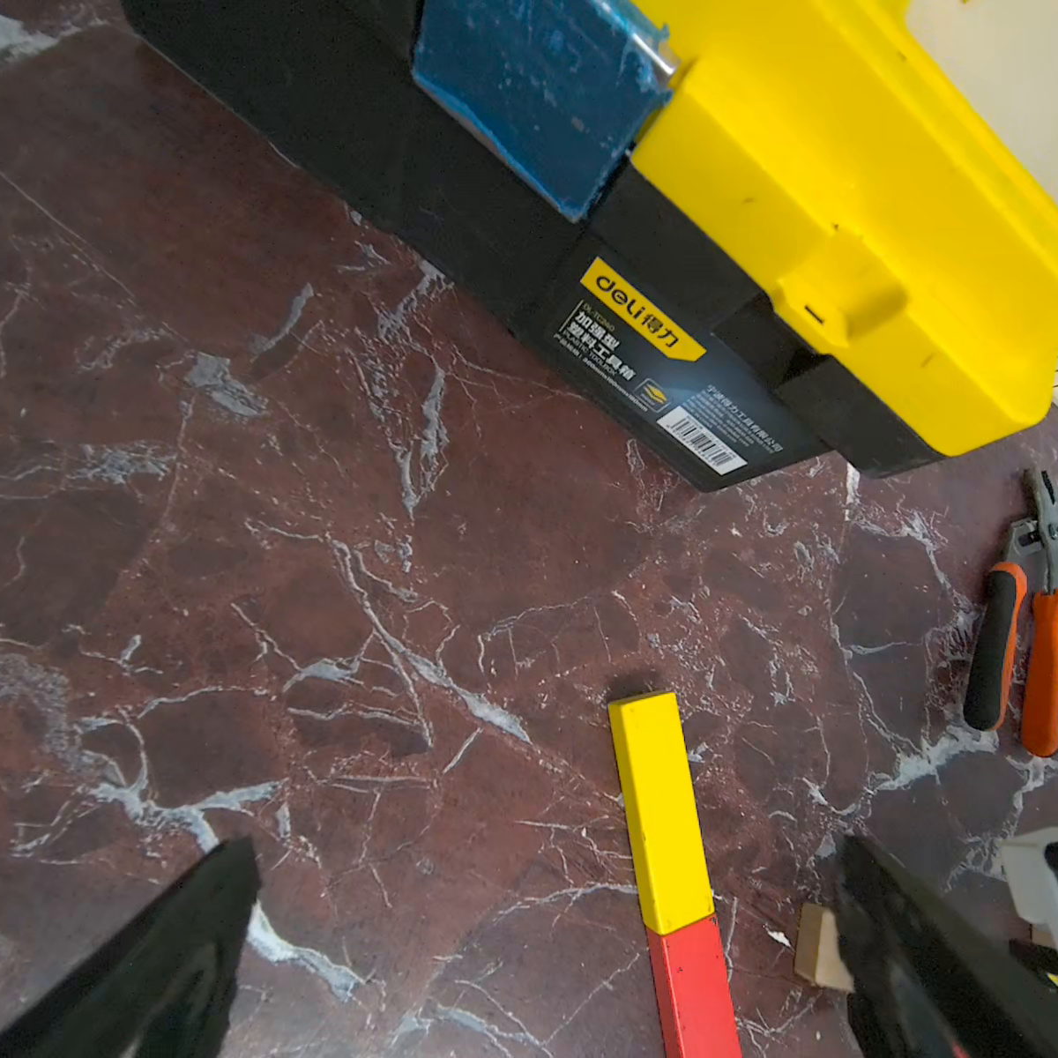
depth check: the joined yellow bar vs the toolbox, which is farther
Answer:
The joined yellow bar.
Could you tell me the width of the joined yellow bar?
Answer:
3.2 centimeters.
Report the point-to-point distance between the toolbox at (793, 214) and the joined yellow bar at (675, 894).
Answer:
24.7 centimeters.
